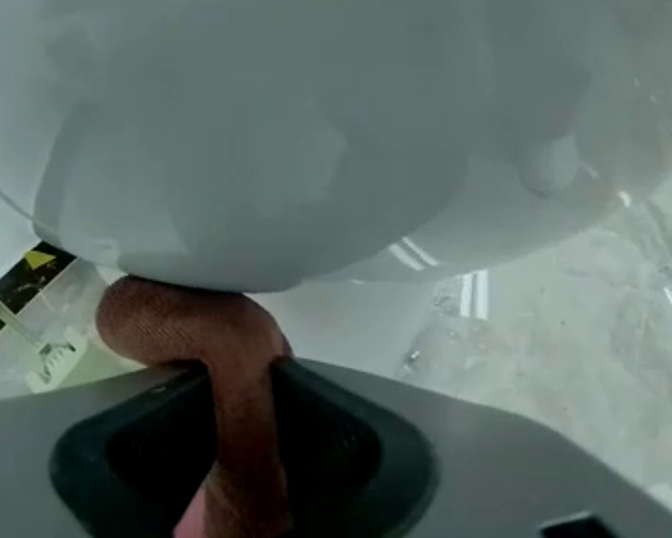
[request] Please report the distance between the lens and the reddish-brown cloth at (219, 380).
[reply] The depth is 0.093 m.
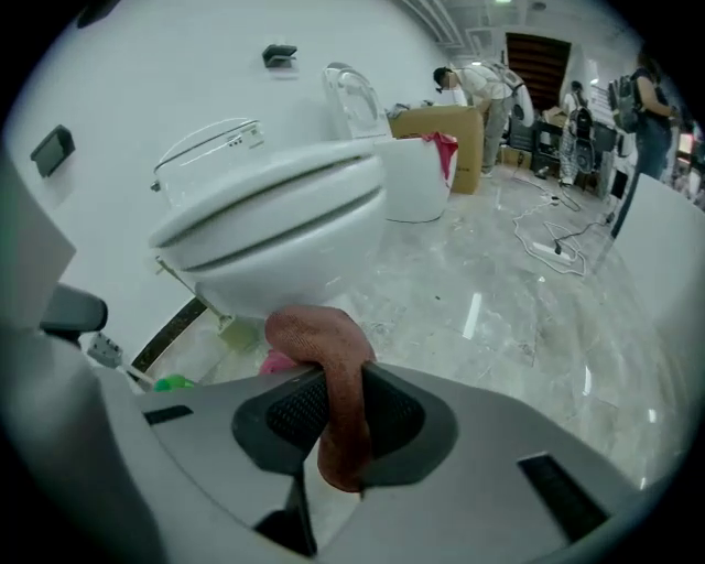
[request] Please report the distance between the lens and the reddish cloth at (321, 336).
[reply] The depth is 0.100 m.
